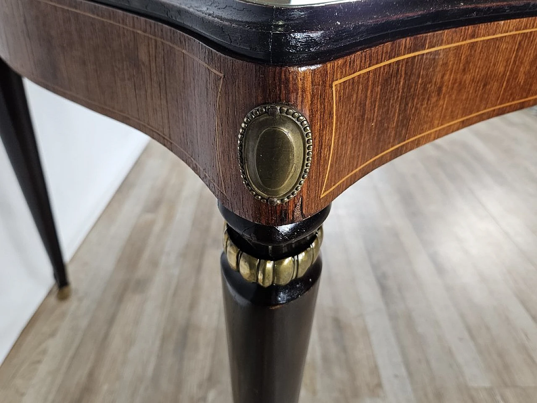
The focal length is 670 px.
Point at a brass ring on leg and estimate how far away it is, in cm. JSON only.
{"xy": [272, 267], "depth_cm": 44.2}
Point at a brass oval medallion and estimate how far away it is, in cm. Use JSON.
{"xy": [275, 152], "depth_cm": 37.1}
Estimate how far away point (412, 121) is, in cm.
46.3
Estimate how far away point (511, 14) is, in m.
0.451
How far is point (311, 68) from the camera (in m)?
0.365
